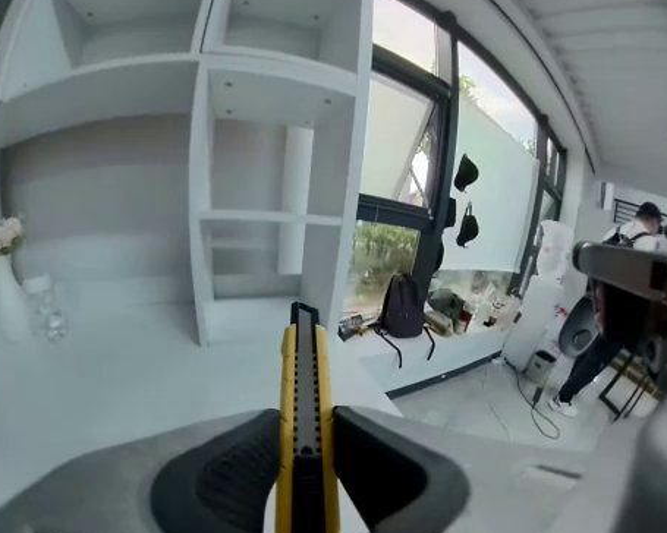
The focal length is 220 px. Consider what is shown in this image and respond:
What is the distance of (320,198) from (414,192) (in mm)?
1101

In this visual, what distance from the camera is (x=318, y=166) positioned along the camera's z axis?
530mm

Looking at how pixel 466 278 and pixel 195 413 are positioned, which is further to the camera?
pixel 466 278

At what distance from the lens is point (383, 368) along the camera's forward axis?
109.9cm

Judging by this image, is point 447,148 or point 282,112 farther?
point 447,148

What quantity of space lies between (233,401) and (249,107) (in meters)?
0.571

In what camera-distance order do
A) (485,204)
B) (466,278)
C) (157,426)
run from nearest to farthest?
(157,426) → (485,204) → (466,278)

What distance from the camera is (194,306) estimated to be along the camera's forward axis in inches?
20.15

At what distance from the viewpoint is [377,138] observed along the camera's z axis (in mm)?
1225

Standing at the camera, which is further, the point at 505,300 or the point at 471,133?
the point at 505,300

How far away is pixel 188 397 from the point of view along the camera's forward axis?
0.243 meters

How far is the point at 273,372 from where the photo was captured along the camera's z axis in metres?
0.334

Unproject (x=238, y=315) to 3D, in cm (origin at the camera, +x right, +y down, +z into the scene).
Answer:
(-23.2, 11.7, 49.7)

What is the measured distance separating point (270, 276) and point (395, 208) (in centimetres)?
85.5

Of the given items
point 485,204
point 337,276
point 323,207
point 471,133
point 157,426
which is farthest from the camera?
point 485,204

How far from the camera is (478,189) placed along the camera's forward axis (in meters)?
1.590

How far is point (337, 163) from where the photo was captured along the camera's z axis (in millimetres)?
437

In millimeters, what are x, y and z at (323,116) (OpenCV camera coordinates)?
(-16, -344, 467)

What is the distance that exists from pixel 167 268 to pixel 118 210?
0.764 feet

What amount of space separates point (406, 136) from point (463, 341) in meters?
1.402

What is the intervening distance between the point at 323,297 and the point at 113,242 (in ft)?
2.097

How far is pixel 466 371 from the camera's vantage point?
1593mm

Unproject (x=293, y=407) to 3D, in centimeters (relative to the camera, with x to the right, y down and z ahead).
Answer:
(-1.9, 7.3, 9.8)
